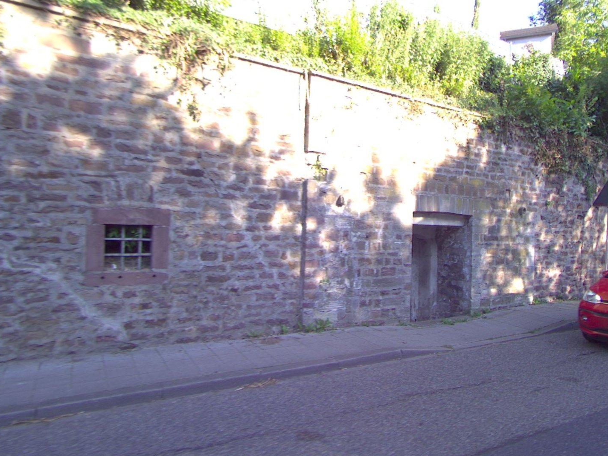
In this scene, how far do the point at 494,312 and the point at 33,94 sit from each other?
8.00 m

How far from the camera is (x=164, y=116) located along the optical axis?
17.9ft

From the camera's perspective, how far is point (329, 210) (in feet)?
21.6

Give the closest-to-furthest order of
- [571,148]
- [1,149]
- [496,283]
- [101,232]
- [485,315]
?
[1,149], [101,232], [485,315], [496,283], [571,148]

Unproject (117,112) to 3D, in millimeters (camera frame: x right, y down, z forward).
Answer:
(-2221, -1329, 5196)

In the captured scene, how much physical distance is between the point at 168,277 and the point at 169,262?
0.60ft

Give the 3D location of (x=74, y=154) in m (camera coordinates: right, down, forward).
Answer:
(-2.61, -0.81, 4.96)

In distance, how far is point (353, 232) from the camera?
6.84 m

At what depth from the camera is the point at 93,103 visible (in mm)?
5069

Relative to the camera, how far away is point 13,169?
15.5 ft

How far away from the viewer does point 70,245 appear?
16.3 ft

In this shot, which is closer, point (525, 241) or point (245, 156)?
point (245, 156)

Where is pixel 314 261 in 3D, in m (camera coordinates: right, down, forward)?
(0.18, 0.50, 6.48)

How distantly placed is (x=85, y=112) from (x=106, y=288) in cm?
199

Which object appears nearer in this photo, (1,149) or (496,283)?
(1,149)

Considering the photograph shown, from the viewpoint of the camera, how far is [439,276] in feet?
29.5

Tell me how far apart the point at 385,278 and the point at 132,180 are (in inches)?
164

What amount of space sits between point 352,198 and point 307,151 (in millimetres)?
1030

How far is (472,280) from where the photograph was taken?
821 centimetres

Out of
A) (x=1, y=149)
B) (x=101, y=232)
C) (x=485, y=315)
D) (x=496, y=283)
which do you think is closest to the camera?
(x=1, y=149)

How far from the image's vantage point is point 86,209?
503 centimetres

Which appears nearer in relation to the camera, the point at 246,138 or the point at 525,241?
the point at 246,138

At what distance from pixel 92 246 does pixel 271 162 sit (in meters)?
2.51
